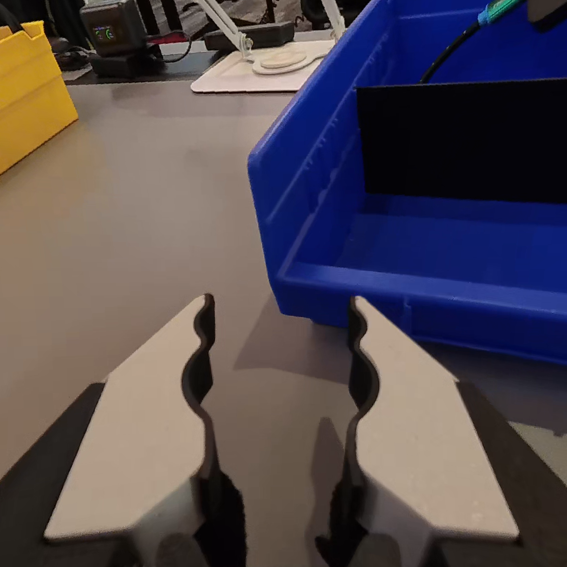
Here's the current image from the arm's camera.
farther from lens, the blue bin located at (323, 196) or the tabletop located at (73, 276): tabletop
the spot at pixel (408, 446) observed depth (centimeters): 7.2
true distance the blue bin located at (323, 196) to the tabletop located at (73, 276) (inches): 8.1
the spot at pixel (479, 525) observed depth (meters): 0.057
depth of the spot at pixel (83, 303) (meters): 0.278
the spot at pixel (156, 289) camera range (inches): 10.9
